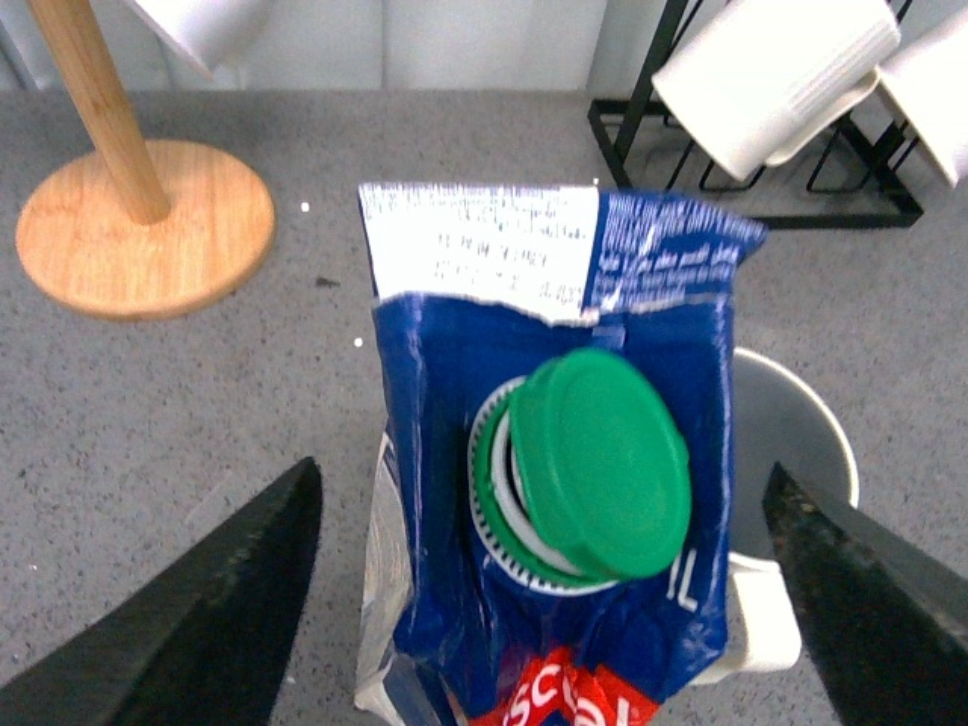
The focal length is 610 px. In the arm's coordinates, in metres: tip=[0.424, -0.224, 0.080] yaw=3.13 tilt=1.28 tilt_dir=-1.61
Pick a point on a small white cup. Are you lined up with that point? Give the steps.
Small white cup: pixel (923, 79)
Going straight down, the gripper lands at: (544, 482)
Offset right in the picture ~ 0.240 m
Offset up in the picture ~ 0.300 m
Picture right, in the arm's axes = (cos(yaw), sin(yaw)) = (cos(3.13), sin(3.13)) = (-1.000, 0.012)
Picture up, in the arm's axes = (-sin(yaw), cos(yaw)) = (-0.012, -1.000)
Move = offset right * picture right + offset up * picture up = 0.240 * (-1.000, 0.012) + 0.300 * (-0.012, -1.000) = (-0.244, -0.297) m
Target = tip + move = (0.424, -0.224) + (-0.244, -0.297) = (0.180, -0.521) m
Length of the move = sqrt((-0.244)**2 + (-0.297)**2) = 0.384 m
Lined up (within 0.02 m)? 0.384 >= 0.02, so no
